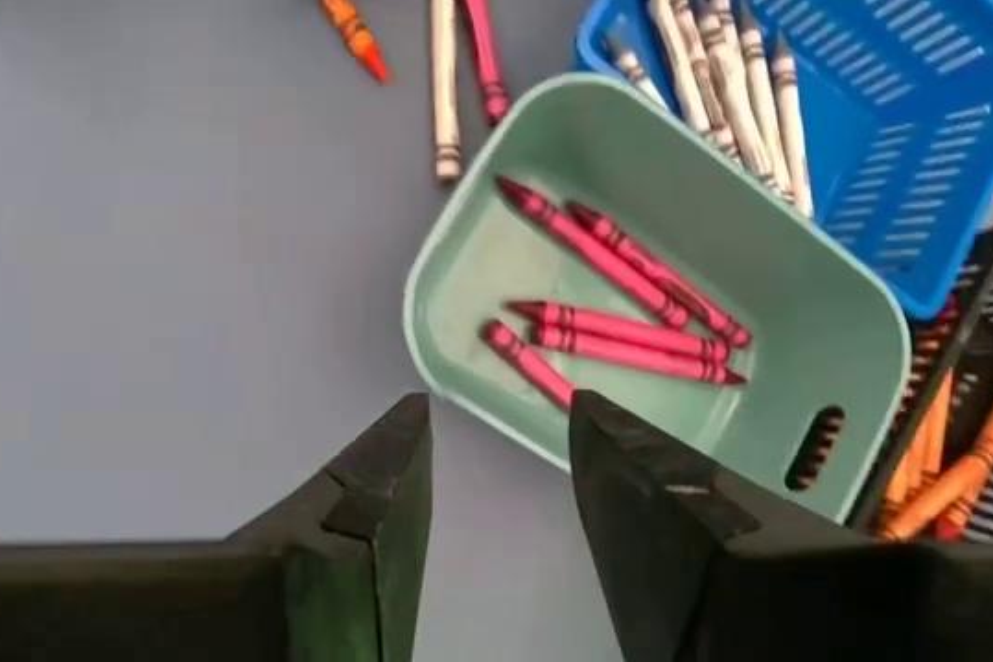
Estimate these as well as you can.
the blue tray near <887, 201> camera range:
9 inches
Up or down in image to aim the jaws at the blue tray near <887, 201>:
up
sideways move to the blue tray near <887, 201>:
6 inches right
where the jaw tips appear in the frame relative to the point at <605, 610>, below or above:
above
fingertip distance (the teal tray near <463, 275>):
5 inches
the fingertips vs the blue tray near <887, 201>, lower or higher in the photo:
lower
